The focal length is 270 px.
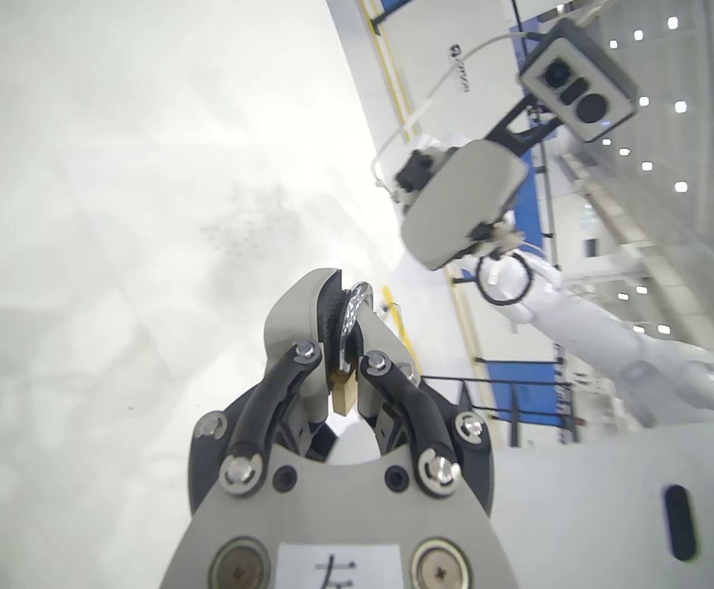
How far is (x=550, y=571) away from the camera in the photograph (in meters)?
0.26

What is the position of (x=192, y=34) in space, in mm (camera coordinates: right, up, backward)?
(-168, 281, -266)

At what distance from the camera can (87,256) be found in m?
0.19

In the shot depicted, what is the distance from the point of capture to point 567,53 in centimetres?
13.4

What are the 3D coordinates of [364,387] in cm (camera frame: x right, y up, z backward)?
(0.5, -3.1, -8.8)

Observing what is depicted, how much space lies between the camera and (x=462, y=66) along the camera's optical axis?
2.26 metres

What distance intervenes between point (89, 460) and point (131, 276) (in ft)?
0.47

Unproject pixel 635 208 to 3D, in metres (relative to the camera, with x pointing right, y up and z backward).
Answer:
(5.220, 1.555, -4.474)

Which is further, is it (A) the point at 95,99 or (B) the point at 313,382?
(A) the point at 95,99

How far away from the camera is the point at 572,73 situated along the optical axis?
141 millimetres

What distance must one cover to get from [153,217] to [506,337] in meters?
4.29

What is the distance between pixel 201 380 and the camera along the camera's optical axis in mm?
259

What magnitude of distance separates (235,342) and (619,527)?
456 millimetres

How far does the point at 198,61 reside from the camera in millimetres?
271

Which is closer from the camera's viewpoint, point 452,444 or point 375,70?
point 452,444

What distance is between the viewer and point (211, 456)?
0.07m

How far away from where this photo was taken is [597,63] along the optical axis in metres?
0.13

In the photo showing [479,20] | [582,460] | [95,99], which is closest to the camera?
[95,99]

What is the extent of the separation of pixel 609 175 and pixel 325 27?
643.1cm

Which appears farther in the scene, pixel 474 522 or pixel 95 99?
pixel 95 99

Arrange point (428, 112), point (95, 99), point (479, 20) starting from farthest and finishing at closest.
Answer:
point (428, 112) > point (479, 20) > point (95, 99)

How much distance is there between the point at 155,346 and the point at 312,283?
0.21m

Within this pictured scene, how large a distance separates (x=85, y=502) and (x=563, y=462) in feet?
1.65
